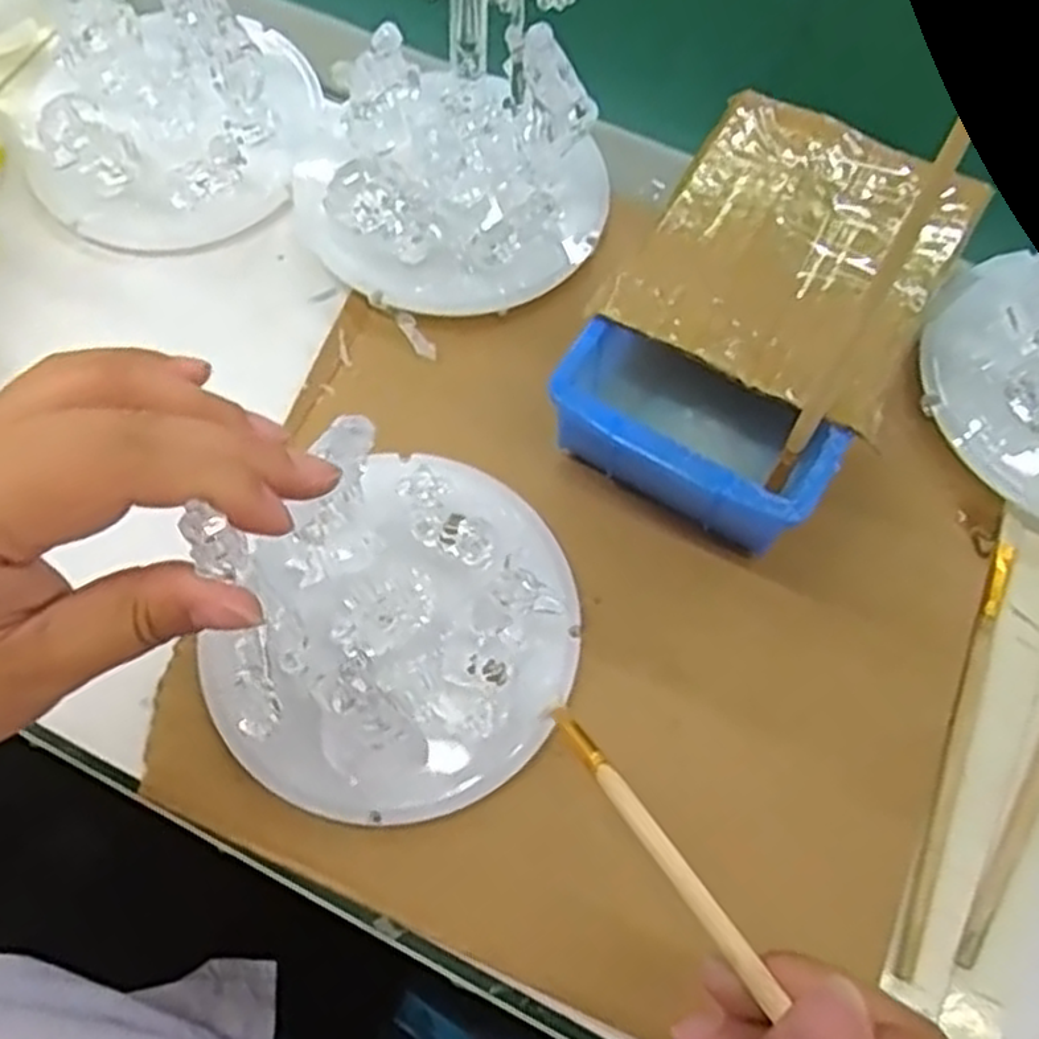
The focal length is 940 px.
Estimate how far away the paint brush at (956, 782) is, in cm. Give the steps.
Opposite edges: (1011, 541), (900, 978)
Physical size across the view ≈ 15.3 cm
Apparent size = √((1011 − 900)² + (978 − 541)²) = 451 px
Distance = focal length × physical size / apparent size = 940 × 15.3 / 451 = 31.9 cm
